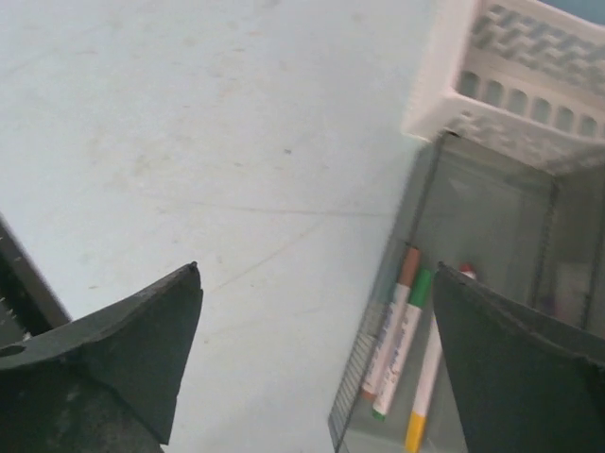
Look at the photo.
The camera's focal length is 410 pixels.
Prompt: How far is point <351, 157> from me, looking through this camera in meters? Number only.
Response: 0.335

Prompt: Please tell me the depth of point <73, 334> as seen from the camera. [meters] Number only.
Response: 0.087

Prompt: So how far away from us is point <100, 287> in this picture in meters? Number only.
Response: 0.312

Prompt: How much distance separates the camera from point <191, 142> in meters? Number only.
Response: 0.324

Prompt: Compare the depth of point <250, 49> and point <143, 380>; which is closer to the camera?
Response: point <143, 380>

